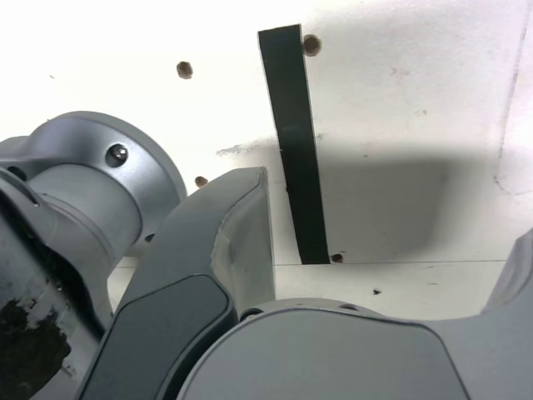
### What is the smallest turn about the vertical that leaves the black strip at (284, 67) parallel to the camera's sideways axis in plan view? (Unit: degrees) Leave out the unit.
79

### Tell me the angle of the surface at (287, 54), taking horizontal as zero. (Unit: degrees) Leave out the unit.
0

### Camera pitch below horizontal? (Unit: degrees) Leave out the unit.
54

